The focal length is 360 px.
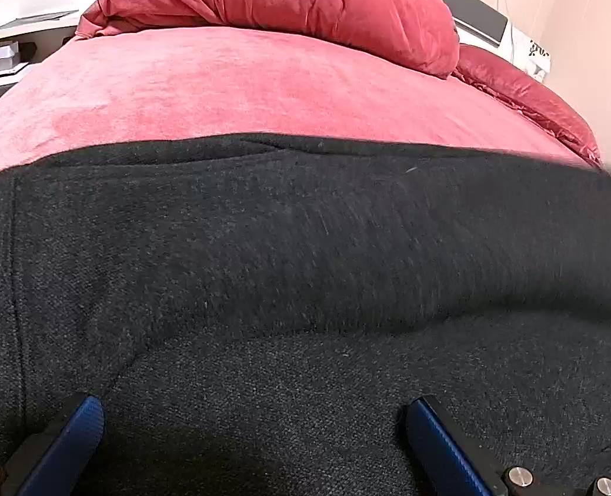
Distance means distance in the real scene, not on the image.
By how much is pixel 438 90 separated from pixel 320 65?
0.938 ft

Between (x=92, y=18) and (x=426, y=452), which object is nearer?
(x=426, y=452)

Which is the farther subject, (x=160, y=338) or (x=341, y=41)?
(x=341, y=41)

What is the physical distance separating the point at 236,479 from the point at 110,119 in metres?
0.242

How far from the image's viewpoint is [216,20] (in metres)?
0.585

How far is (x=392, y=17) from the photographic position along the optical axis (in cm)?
66.3

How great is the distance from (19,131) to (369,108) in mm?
318

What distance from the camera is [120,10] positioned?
476mm

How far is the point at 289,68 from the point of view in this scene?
1.318 ft

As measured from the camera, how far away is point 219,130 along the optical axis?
0.753ft

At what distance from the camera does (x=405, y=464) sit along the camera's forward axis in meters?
0.091

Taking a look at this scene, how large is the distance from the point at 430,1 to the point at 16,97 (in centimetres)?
90.8

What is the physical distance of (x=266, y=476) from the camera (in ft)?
0.267

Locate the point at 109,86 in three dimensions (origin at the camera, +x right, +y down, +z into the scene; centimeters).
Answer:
(-17.2, -15.5, 27.2)

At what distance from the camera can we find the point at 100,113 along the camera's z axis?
22.6cm

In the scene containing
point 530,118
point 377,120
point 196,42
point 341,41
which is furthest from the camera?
point 530,118

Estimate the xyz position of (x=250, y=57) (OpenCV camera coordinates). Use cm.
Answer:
(-6.1, -24.3, 40.9)
